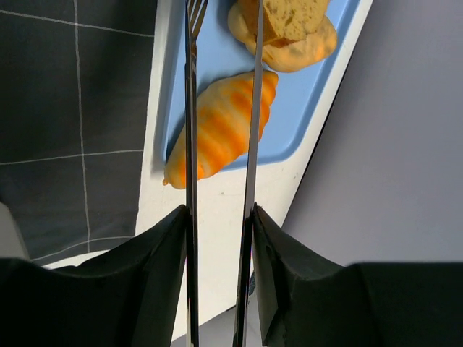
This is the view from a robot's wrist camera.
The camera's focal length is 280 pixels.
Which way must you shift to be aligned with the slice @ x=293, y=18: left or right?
Right
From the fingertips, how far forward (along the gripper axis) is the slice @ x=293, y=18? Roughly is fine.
Approx. 15 cm
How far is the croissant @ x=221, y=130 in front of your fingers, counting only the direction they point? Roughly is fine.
Approx. 11 cm
